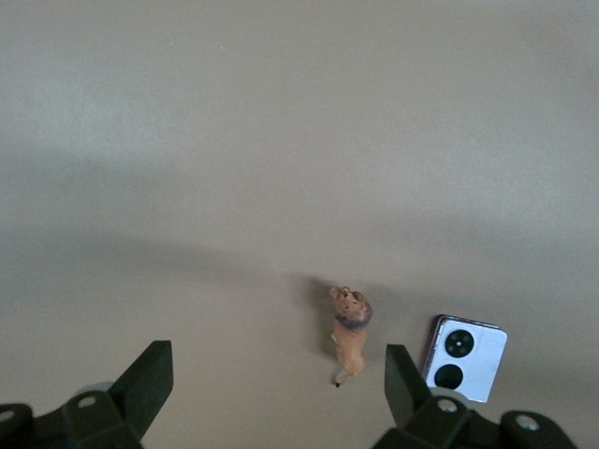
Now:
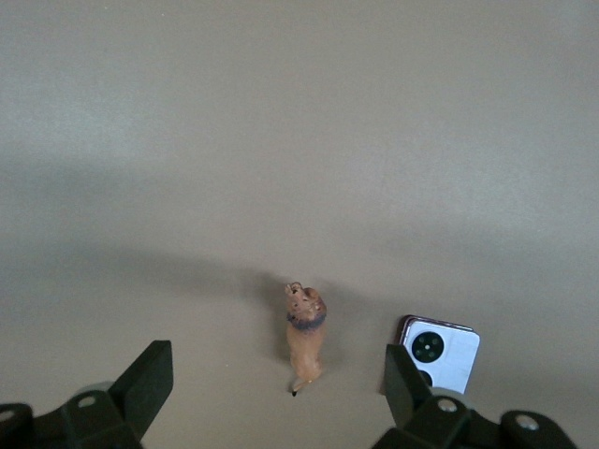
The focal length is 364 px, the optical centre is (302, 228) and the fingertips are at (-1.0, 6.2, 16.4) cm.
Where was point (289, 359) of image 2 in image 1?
[335, 354]
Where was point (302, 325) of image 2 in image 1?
[352, 325]
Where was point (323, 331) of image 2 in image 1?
[367, 329]
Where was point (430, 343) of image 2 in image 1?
[461, 340]
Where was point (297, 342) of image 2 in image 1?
[344, 340]
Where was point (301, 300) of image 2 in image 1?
[352, 303]
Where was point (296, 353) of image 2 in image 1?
[343, 349]
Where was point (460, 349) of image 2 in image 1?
[488, 345]
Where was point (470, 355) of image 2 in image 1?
[498, 351]
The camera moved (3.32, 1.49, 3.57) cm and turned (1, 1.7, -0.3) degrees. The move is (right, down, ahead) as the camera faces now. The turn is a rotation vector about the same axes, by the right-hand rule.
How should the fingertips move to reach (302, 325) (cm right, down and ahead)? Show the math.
Match in image 1: (352, 325)
Lens distortion: small
Corrected for the turn = (352, 325) rotated by (-1, -1.7, 0.3) degrees = (341, 332)
Parallax in x = 341 − 302 = 39 px
Pixels from centre = 341 − 302 = 39 px
Depth = (focal length × move right − pixels from centre × move ahead) / parallax = (364 × 3.32 − 39 × 3.57) / 39 = (1208.48 − 139.23) / 39 = 1069.25 / 39 = 27.4 cm
Right of the camera = (x − centre x) × depth / focal length = (302 − 302) × 27.4 / 364 = 0.0 cm
Down from the camera = (y − centre y) × depth / focal length = (325 − 228) × 27.4 / 364 = 7.3 cm
From the fingertips = (right, down, depth) − fingertips = (0.0, 7.3, 27.4) − (-1.0, 6.2, 16.4) = (1.0, 1.1, 11.0) cm
If I closed now, would that point be between the fingertips? no
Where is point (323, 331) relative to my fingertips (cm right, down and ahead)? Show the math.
Match in image 1: (367, 329)
Lens distortion: small
Corrected for the turn = (367, 329) rotated by (-1, -1.7, 0.3) degrees = (356, 336)
Parallax in x = 356 − 323 = 33 px
Pixels from centre = 356 − 302 = 54 px
Depth = (focal length × move right − pixels from centre × move ahead) / parallax = (364 × 3.32 − 54 × 3.57) / 33 = (1208.48 − 192.78) / 33 = 1015.7 / 33 = 30.8 cm
Right of the camera = (x − centre x) × depth / focal length = (323 − 302) × 30.8 / 364 = 1.8 cm
Down from the camera = (y − centre y) × depth / focal length = (331 − 228) × 30.8 / 364 = 8.7 cm
From the fingertips = (right, down, depth) − fingertips = (1.8, 8.7, 30.8) − (-1.0, 6.2, 16.4) = (2.8, 2.5, 14.4) cm
If I closed now, would that point be between the fingertips? no
